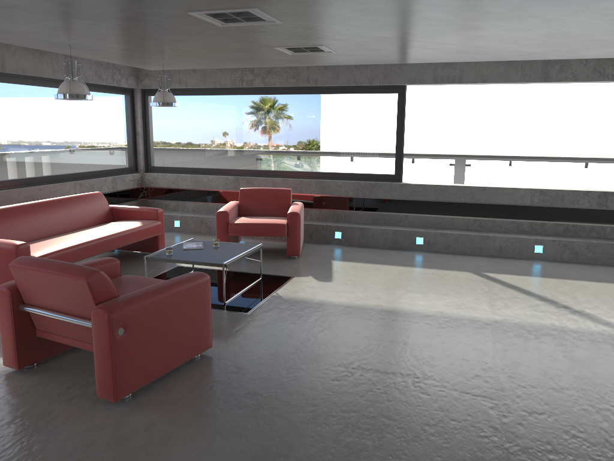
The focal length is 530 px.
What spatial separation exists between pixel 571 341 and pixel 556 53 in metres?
3.27

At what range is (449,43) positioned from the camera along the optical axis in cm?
532

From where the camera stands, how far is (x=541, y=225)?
7.81 m

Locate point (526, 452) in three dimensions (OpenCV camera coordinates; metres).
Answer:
(1.25, 1.26, 3.02)

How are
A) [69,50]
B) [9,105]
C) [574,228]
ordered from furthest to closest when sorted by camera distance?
[574,228] > [9,105] > [69,50]

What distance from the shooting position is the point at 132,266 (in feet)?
22.9

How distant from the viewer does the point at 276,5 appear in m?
3.75

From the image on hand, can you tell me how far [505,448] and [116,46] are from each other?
17.3 feet

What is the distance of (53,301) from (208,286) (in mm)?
1102

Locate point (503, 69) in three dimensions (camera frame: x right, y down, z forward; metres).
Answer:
(2.81, -2.29, 7.59)

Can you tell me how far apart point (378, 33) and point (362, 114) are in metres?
3.68

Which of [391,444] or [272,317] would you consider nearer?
[391,444]

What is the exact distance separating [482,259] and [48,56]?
6.73m

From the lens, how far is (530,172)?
32.8ft

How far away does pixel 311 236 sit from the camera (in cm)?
851

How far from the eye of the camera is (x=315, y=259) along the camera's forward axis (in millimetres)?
7449

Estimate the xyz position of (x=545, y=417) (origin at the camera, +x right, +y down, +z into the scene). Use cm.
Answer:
(152, 119, 339)

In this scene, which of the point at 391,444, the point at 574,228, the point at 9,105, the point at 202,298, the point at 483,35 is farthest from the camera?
the point at 574,228

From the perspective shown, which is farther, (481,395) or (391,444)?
(481,395)

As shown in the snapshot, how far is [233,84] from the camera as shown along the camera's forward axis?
8.86m

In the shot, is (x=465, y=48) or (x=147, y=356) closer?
(x=147, y=356)

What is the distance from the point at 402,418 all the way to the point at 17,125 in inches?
255

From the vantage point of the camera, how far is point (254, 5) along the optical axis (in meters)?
3.74
